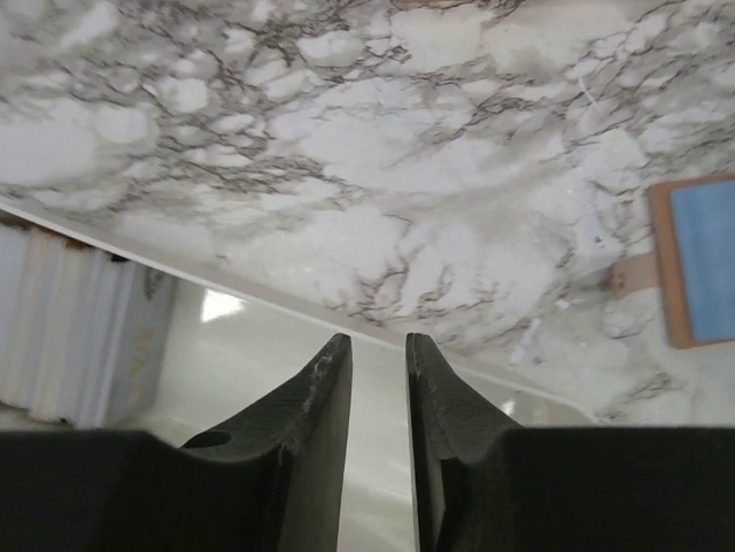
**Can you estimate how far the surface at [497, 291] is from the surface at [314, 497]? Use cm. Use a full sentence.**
The segment joining the surface at [314, 497] and the surface at [497, 291] has a length of 23.4 cm.

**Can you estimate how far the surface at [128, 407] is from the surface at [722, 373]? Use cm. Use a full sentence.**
The segment joining the surface at [722, 373] and the surface at [128, 407] has a length of 35.2 cm.

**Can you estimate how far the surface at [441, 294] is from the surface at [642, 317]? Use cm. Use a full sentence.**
The segment joining the surface at [642, 317] and the surface at [441, 294] has a length of 12.8 cm.

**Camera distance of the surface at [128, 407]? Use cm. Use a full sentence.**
The estimated depth of the surface at [128, 407] from the camera is 27.1 cm.

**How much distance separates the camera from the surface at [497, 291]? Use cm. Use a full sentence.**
The camera sees the surface at [497, 291] at a depth of 30.1 cm.

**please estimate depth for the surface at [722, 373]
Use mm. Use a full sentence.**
The surface at [722, 373] appears at a camera distance of 295 mm.

